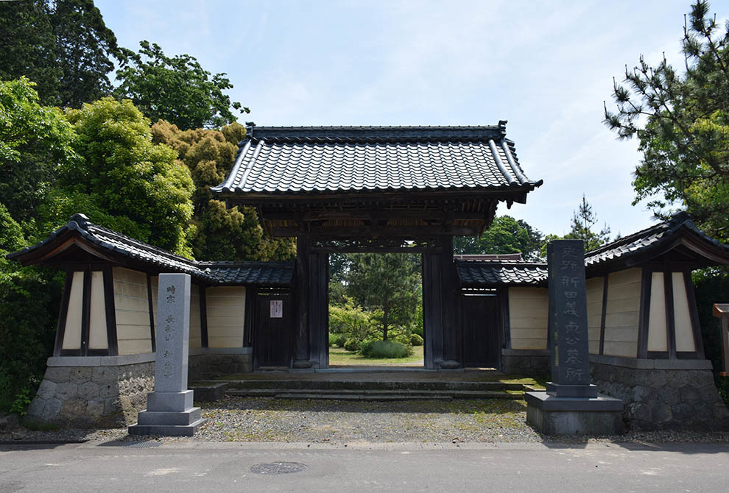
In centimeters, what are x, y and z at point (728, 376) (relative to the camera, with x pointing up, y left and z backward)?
(-206, -576, -787)

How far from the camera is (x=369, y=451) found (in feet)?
22.2

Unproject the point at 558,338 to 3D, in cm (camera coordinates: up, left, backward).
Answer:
(-152, -319, -817)

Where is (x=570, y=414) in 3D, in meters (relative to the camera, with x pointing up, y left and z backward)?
(-2.61, -3.20, -7.73)

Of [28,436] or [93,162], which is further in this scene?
[93,162]

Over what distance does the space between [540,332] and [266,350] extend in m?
6.96

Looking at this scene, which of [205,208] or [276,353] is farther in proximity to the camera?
[205,208]

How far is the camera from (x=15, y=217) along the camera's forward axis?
20.5 metres

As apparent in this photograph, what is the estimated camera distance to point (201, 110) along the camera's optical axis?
32.3 metres

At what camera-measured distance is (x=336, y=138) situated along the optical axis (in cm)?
1424

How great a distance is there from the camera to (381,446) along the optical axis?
703 centimetres

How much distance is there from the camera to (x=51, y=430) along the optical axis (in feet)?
25.9

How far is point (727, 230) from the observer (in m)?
9.93

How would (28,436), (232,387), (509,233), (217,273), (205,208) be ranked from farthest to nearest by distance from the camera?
(509,233) → (205,208) → (217,273) → (232,387) → (28,436)

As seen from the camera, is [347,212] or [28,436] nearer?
[28,436]

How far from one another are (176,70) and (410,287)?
75.7ft

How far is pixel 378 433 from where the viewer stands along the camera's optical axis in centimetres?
772

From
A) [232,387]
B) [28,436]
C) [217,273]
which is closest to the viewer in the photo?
[28,436]

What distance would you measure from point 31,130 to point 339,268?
124 feet

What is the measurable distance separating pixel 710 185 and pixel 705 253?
3827 mm

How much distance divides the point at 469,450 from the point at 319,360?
6.14 meters

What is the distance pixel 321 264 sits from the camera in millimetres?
12734

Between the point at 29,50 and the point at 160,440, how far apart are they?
22.9 m
